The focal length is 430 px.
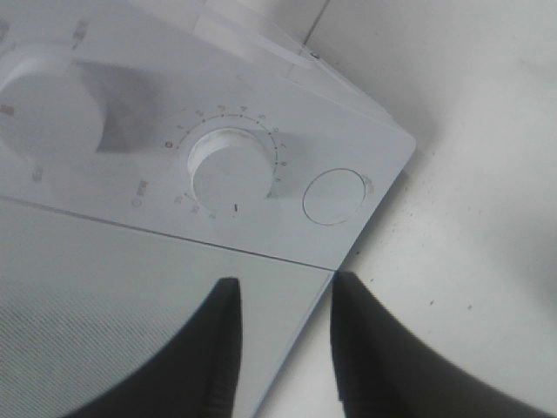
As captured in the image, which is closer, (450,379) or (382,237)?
(450,379)

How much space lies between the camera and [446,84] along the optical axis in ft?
0.811

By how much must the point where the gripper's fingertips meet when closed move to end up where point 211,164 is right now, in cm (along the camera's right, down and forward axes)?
(-2.9, -4.4, 6.4)

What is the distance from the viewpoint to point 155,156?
0.622ft

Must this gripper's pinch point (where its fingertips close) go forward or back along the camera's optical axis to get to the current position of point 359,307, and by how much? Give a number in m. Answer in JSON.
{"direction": "back", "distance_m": 0.024}

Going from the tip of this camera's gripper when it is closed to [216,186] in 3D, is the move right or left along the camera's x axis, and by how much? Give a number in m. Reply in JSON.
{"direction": "left", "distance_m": 0.028}

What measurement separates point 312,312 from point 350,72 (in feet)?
0.598

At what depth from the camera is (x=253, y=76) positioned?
7.29 inches

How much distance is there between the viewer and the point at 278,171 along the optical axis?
211 mm

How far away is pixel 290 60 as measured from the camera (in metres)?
0.247

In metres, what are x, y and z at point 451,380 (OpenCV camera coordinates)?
(0.027, 0.030, 0.070)

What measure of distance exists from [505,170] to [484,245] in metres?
0.035

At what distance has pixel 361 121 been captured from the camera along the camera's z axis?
0.698 ft

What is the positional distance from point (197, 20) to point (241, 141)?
0.207 ft

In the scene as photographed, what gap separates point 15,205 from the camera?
185mm

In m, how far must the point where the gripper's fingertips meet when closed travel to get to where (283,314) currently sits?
0.149

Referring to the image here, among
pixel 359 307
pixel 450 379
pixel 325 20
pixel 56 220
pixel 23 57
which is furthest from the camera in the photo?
pixel 325 20

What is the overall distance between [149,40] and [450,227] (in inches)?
6.38

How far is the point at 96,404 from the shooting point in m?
0.065

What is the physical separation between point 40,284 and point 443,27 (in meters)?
0.260

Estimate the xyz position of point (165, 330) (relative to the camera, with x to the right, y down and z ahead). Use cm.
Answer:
(-6.3, 7.6, 24.4)

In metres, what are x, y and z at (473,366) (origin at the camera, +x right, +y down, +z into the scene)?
(0.083, 0.073, 0.186)

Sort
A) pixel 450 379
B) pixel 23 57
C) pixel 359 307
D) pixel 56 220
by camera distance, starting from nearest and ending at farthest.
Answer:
pixel 450 379
pixel 359 307
pixel 23 57
pixel 56 220

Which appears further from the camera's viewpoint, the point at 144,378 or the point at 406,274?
the point at 406,274

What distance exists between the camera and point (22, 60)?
0.158 meters

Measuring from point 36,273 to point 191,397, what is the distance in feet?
0.560

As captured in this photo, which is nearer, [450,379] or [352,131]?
[450,379]
